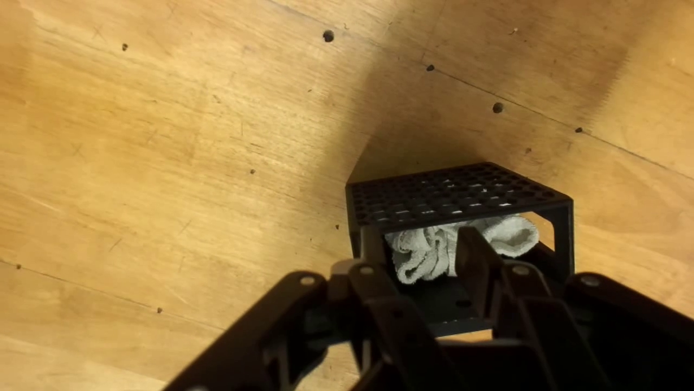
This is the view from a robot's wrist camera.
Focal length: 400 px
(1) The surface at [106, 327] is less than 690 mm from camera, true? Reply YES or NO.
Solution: YES
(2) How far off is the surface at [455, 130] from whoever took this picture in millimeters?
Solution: 356
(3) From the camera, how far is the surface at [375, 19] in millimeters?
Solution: 330
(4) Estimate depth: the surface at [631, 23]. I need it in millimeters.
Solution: 335
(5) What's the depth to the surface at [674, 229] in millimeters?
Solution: 387
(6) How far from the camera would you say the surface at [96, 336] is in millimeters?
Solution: 398
